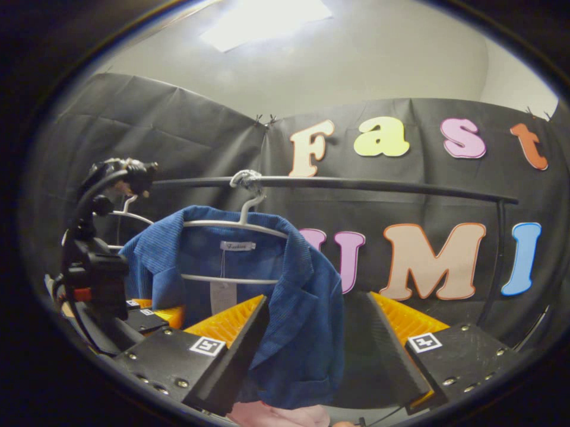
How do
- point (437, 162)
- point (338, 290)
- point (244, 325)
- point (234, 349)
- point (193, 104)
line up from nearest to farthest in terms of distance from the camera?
point (234, 349)
point (244, 325)
point (338, 290)
point (437, 162)
point (193, 104)

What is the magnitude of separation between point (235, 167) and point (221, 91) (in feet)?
2.391

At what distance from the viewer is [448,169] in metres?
0.469

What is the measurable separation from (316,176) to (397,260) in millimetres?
518

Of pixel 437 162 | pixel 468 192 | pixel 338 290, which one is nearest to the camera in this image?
pixel 468 192

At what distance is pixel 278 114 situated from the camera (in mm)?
1215

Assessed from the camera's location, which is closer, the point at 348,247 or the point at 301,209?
the point at 348,247

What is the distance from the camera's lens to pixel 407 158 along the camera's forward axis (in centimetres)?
57.4

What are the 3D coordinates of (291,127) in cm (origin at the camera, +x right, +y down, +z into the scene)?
(1.9, -59.5, 104.4)

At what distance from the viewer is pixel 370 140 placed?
69.0cm

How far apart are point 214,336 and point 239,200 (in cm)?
92.4

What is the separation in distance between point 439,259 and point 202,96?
1416 millimetres

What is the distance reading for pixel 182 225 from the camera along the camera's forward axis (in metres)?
0.233

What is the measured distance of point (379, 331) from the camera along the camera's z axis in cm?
8.2

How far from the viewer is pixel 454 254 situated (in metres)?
0.392

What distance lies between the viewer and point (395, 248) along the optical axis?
514 mm

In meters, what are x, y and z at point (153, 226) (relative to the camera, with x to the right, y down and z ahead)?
(-0.183, 0.019, 0.214)

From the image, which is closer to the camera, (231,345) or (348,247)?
(231,345)

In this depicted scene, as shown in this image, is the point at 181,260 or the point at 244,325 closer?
the point at 244,325

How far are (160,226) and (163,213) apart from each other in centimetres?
59.0

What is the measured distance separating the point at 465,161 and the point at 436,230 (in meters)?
0.336

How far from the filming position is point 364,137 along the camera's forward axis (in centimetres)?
71.0

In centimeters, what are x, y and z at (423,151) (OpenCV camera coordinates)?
(51.5, -28.0, 54.3)
